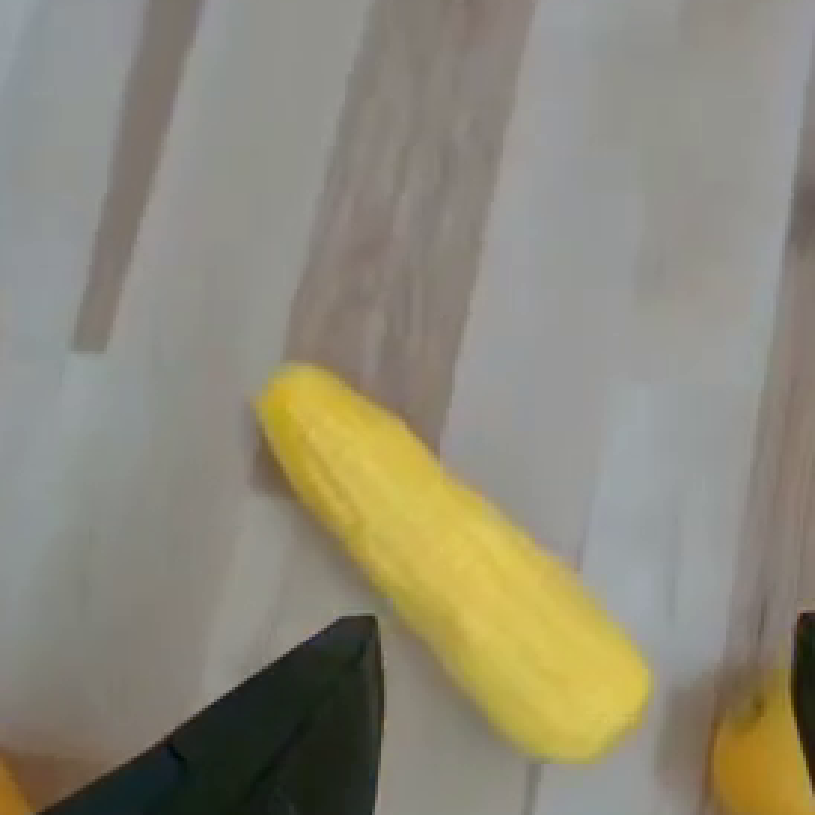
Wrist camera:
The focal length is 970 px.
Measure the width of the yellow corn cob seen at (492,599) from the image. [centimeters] About 3.3 cm
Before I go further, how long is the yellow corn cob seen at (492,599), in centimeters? About 11.7 cm
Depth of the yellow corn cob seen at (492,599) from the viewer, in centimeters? About 22.0 cm
